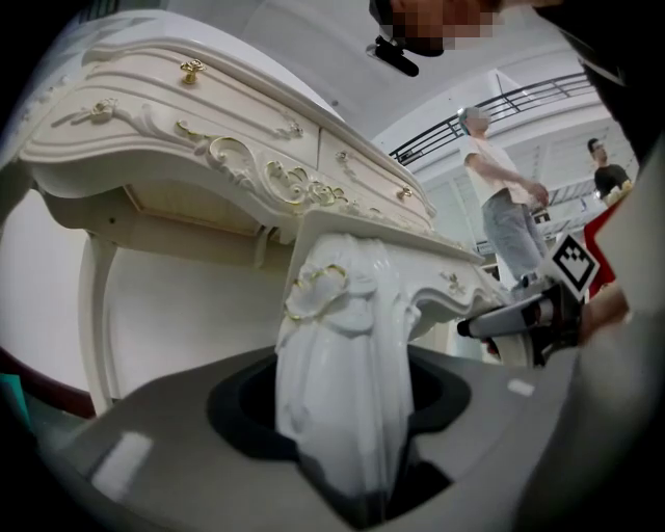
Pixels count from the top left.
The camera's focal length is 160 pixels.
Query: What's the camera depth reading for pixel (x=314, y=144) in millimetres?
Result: roughly 197 mm
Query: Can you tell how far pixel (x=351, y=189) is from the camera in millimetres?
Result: roughly 225 mm
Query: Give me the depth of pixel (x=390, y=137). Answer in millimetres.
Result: roughly 3508 mm
